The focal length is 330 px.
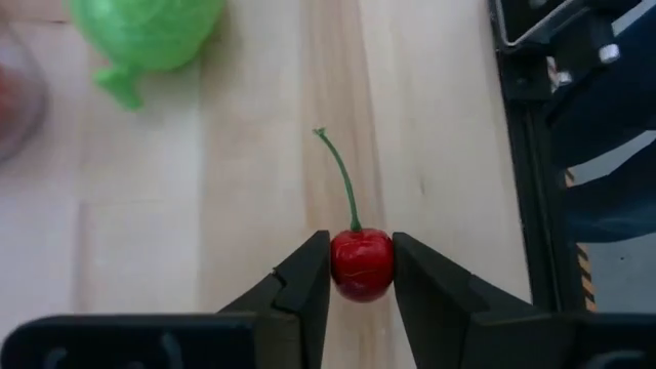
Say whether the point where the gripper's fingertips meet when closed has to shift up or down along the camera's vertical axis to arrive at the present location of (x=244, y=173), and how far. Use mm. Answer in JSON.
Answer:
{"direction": "up", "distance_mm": 25}

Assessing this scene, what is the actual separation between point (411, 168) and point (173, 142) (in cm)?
10.3

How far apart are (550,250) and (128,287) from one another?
0.178 m

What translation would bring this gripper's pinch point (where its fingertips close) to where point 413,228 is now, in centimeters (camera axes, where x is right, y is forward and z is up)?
(2.6, 3.4, 0.2)

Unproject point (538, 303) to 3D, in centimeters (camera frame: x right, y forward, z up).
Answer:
(9.1, 14.3, -5.1)

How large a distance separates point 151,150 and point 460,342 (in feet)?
0.435

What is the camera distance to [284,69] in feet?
0.492

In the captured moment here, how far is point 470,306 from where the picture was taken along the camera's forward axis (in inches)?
2.39

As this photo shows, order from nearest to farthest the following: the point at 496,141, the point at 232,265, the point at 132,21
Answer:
the point at 132,21 < the point at 232,265 < the point at 496,141

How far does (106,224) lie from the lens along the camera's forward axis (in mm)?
131

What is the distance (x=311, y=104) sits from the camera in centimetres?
14.8

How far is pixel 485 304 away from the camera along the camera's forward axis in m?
0.061

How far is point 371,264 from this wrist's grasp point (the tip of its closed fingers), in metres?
0.014

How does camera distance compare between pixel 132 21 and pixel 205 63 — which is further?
pixel 205 63

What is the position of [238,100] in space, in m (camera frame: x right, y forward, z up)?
(-0.040, 0.145, 0.038)

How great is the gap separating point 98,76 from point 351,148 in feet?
0.324

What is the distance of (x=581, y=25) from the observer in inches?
4.90

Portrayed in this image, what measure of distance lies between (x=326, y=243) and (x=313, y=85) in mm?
83

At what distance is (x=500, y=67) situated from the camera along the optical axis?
6.28 inches

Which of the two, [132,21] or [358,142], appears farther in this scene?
[358,142]

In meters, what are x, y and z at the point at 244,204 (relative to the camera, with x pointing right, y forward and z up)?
(-0.036, 0.138, -0.007)

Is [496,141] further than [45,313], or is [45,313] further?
[496,141]

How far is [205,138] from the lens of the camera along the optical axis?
14.1 cm

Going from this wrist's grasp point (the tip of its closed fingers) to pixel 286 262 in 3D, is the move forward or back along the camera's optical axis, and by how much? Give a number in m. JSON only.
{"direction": "back", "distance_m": 0.030}

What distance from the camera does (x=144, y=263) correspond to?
0.426 ft

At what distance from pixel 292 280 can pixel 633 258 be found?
4.371 ft

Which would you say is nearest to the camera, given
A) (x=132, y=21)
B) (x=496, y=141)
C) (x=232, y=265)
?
(x=132, y=21)
